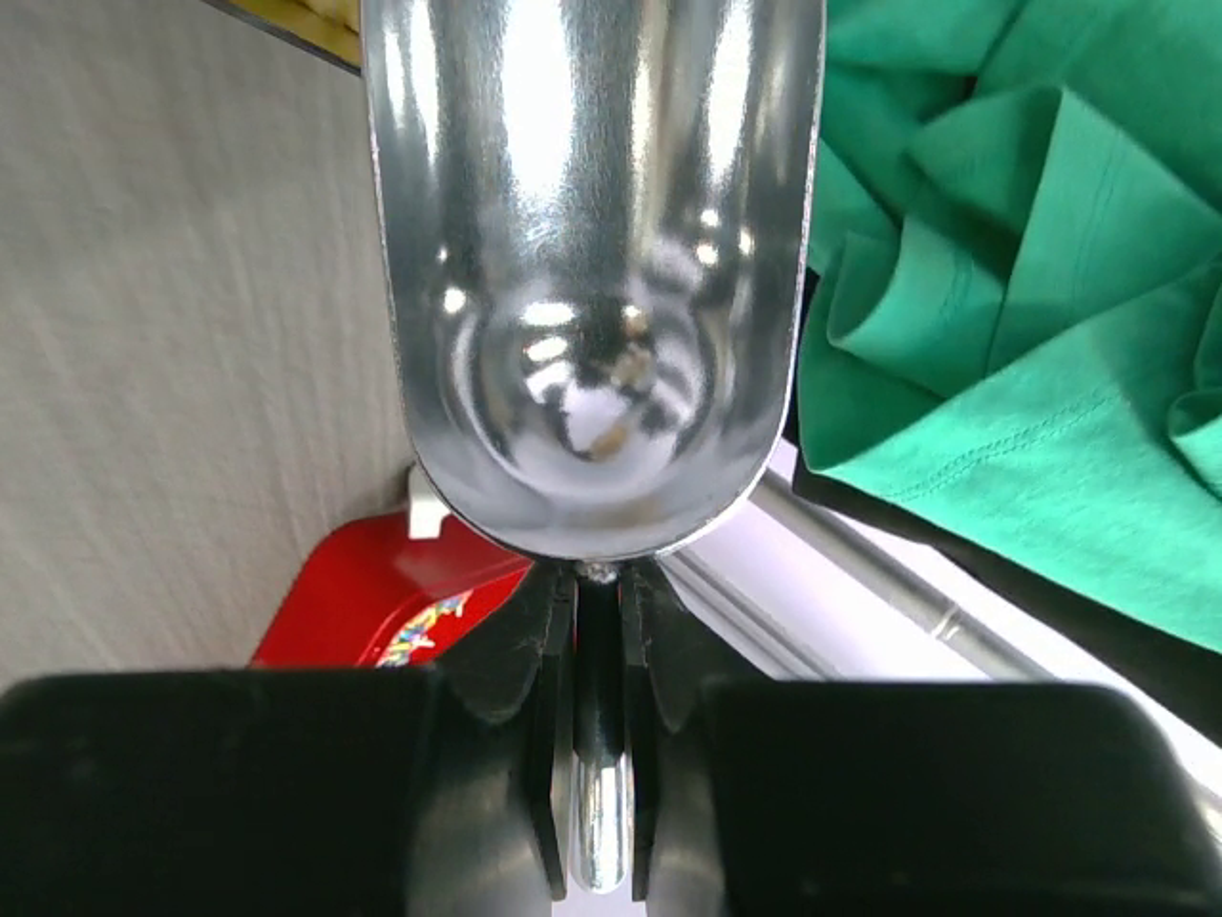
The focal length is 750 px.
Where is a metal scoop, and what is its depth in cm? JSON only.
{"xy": [592, 287], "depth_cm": 8.8}
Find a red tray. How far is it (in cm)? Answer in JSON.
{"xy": [363, 602], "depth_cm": 34.5}
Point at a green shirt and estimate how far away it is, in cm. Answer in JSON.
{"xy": [1012, 287], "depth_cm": 19.9}
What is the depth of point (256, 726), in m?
0.032
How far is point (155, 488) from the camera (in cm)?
25.0
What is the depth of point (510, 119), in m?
0.078
